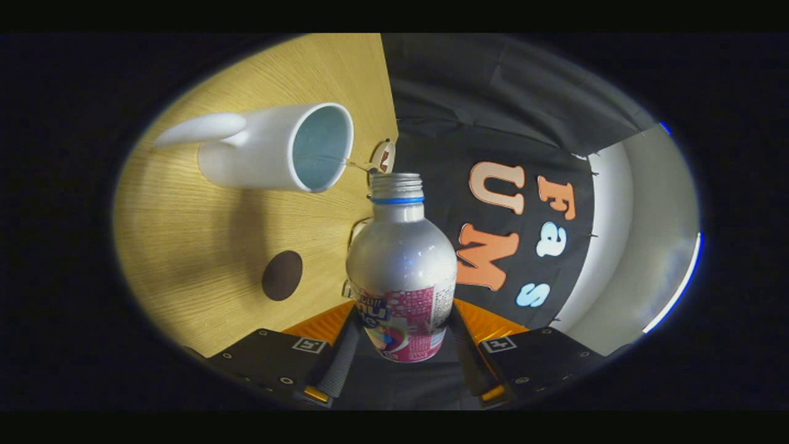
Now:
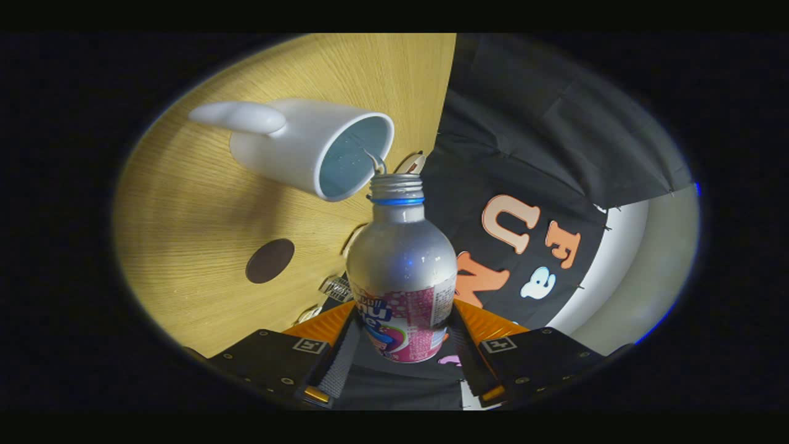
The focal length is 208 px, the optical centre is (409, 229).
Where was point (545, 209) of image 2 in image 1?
[527, 167]
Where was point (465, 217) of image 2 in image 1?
[453, 191]
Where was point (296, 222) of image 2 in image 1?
[293, 232]
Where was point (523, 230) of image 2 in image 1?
[514, 190]
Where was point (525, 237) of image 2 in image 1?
[519, 196]
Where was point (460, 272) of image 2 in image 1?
[468, 247]
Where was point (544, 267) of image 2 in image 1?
[550, 222]
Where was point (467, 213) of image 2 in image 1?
[454, 187]
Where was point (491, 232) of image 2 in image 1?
[484, 199]
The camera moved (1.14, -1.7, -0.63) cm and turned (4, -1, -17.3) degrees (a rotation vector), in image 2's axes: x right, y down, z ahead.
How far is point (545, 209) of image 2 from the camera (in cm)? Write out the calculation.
In image 1: (527, 167)
Lens distortion: too large to triangulate
Estimated depth ≈ 89.3 cm
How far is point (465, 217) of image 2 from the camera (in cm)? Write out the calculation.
In image 1: (453, 191)
Lens distortion: too large to triangulate
Estimated depth ≈ 89.4 cm
